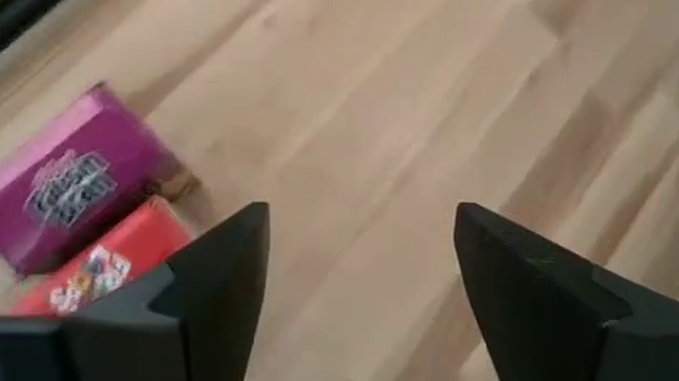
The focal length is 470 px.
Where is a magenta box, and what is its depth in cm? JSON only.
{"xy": [41, 204], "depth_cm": 17.5}
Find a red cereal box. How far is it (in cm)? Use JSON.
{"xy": [147, 236], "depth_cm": 18.4}
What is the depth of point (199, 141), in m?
0.31
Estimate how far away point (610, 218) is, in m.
0.35
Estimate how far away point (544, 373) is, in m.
0.07
